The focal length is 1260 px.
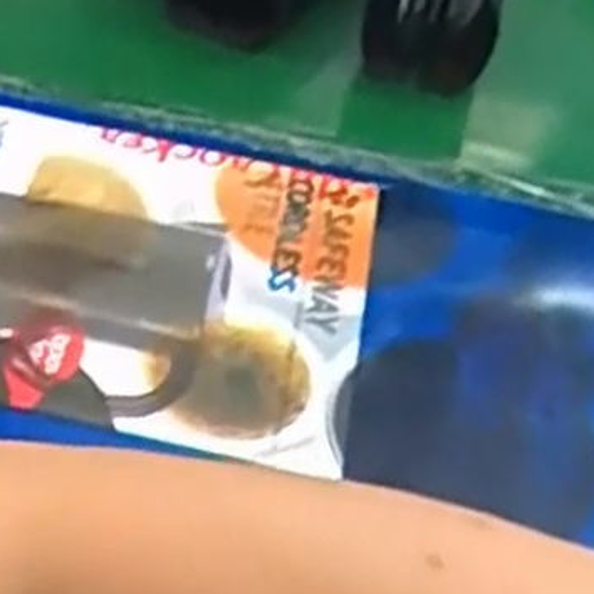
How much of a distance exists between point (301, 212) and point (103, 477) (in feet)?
0.85

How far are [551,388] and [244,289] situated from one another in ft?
0.42

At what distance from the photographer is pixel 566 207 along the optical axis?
598mm

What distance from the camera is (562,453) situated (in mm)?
489

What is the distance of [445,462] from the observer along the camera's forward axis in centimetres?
47.8

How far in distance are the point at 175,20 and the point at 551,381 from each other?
32.1 cm

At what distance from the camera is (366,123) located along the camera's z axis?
0.70 meters

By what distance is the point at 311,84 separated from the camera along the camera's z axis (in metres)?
0.70

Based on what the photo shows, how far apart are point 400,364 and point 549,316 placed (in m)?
0.07

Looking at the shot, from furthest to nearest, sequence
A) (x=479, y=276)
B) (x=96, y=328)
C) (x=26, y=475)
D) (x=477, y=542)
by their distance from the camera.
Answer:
(x=479, y=276), (x=96, y=328), (x=477, y=542), (x=26, y=475)

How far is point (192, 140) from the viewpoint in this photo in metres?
0.60

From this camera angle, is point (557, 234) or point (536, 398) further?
point (557, 234)

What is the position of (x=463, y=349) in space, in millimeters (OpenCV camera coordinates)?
(67, 21, 511)

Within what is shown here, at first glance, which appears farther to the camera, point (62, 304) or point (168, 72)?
point (168, 72)

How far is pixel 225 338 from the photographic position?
1.654 feet

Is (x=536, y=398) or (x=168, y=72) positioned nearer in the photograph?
(x=536, y=398)

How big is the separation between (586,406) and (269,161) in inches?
7.35

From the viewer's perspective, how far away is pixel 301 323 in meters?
0.52

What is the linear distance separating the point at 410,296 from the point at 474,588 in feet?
0.63

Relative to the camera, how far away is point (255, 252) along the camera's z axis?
21.27 inches

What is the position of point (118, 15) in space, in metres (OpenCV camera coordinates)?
(-0.104, -0.164, 0.730)

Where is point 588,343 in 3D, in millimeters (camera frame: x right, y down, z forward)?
(119, 19, 527)

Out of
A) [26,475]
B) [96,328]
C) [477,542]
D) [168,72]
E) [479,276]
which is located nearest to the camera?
[26,475]
